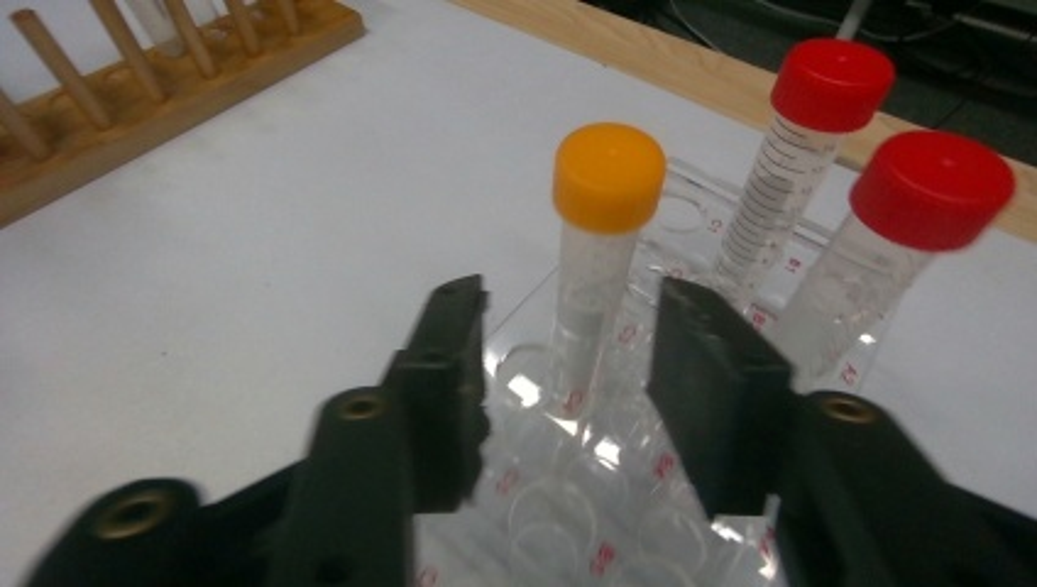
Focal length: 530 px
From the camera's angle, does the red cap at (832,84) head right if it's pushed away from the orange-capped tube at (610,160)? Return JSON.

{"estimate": "yes"}

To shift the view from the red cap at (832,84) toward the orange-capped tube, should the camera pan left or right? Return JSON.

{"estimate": "left"}

